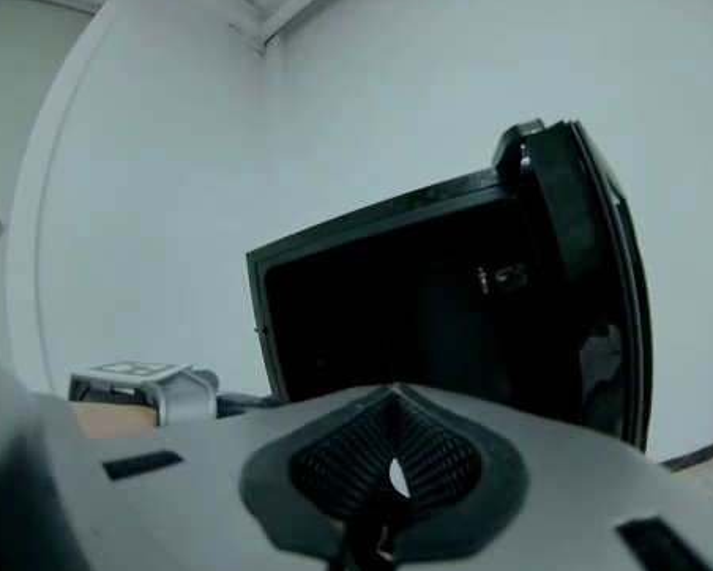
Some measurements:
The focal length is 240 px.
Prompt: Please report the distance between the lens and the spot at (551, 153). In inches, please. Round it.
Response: 5 inches.

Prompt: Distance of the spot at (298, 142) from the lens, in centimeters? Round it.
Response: 102 centimeters.

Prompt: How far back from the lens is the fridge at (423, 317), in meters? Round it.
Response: 0.49 meters.

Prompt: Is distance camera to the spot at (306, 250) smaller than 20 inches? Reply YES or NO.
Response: YES.

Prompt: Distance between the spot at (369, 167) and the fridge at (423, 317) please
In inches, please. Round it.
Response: 25 inches.

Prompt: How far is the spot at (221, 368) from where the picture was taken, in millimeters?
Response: 830 millimeters.

